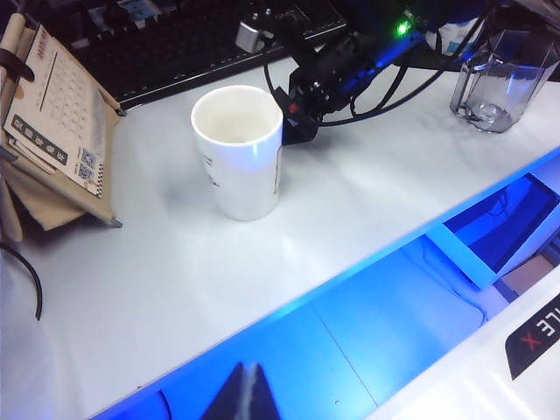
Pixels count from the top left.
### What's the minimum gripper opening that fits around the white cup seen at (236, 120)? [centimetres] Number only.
7.6

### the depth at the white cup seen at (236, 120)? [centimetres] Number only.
39.4

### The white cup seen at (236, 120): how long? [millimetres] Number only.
140

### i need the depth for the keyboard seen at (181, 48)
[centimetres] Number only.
57.1

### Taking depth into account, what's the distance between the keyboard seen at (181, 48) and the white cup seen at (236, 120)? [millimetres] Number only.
249

